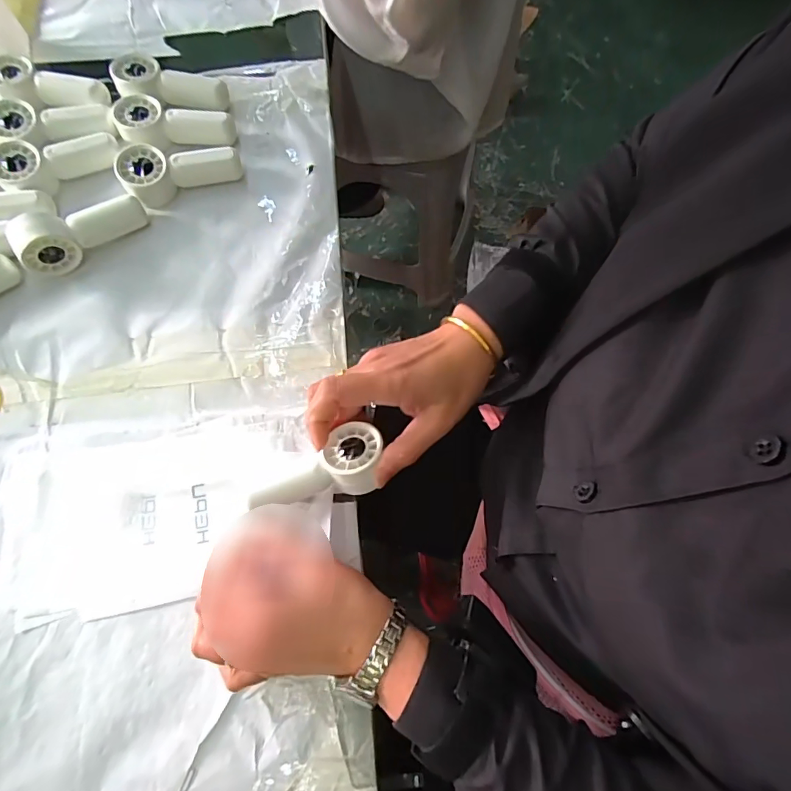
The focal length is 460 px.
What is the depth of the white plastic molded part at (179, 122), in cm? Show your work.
Opposite edges: (109, 112), (236, 140)
Physical size ~ 13.0 cm
Apparent size = sqrt((236 - 109)**2 + (140 - 112)**2) = 130 px
Depth = focal length * physical size / apparent size = 460 * 13.0 / 130 = 46.0 cm
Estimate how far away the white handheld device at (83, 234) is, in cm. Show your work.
Opposite edges: (8, 245), (149, 218)
Physical size ~ 12.9 cm
Apparent size = sqrt((149 - 8)**2 + (245 - 218)**2) = 144 px
Depth = focal length * physical size / apparent size = 460 * 12.9 / 144 = 41.2 cm
